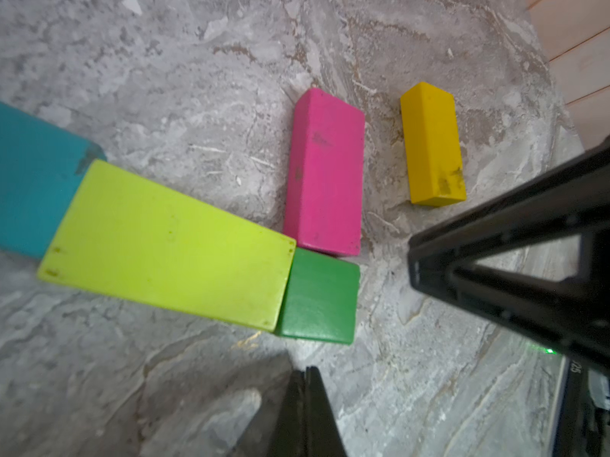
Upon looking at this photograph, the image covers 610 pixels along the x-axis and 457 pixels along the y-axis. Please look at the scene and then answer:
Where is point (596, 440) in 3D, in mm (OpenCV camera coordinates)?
(229, 156, 197)

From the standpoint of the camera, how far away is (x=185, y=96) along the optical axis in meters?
0.091

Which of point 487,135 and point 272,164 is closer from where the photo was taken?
point 272,164

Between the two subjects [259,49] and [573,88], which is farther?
[573,88]

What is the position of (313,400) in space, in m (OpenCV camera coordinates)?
(0.002, 0.048, 0.075)

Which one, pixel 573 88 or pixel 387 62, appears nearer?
pixel 387 62

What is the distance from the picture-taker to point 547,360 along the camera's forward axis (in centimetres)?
19.8

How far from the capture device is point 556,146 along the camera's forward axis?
0.873ft

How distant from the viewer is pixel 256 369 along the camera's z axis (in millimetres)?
90

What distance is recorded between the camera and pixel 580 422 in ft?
0.637

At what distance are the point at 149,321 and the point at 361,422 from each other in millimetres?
93

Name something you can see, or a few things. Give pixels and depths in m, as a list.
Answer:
- green cube (318, 296): 0.089 m

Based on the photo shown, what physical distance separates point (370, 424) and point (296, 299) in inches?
2.78

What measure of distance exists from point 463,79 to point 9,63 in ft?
0.775

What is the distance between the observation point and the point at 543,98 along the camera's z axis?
266mm

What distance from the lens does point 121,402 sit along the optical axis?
0.071 metres

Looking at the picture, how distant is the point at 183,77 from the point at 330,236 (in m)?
0.074

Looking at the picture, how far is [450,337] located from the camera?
0.145 meters
